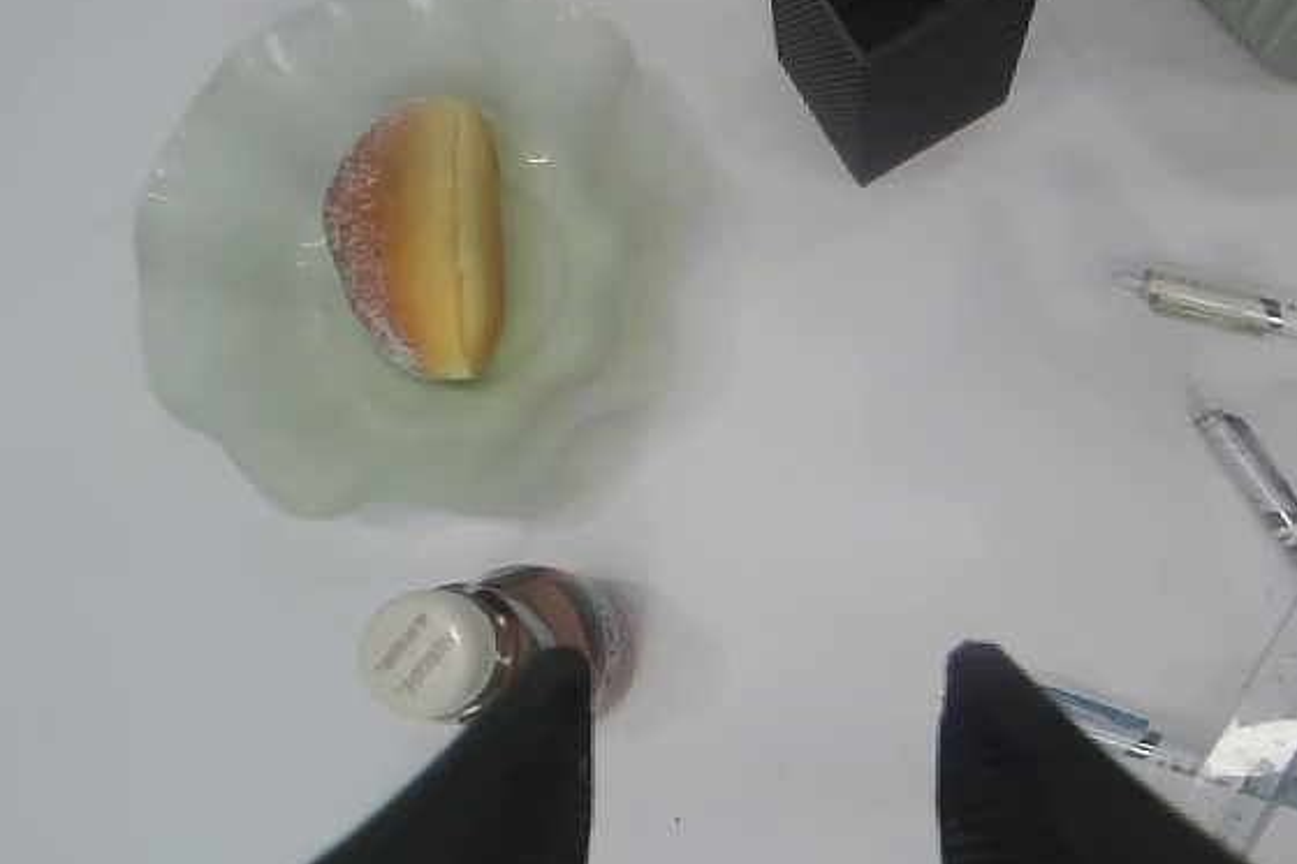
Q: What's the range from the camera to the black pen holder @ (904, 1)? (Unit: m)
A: 0.478 metres
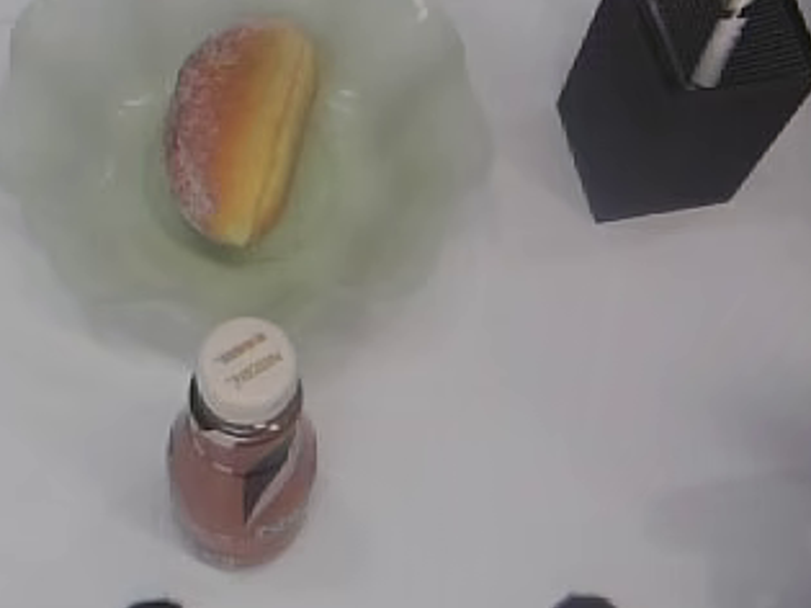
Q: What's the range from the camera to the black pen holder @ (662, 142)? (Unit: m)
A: 0.549 metres
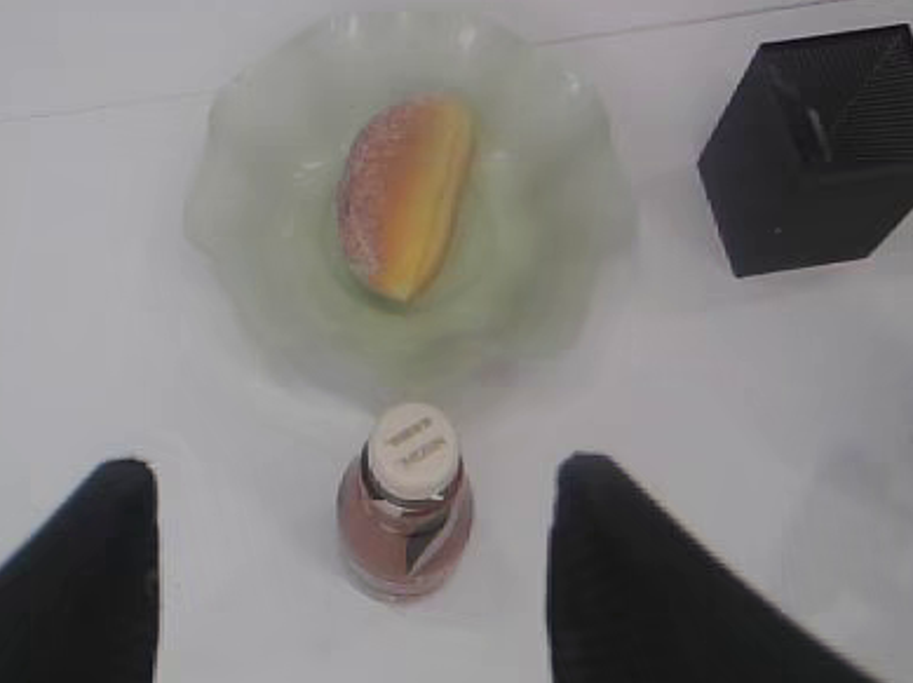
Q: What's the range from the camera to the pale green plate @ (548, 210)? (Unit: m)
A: 0.600 metres
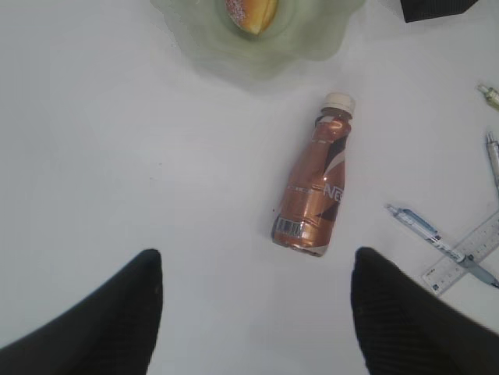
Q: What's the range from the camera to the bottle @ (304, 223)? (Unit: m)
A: 0.360 metres
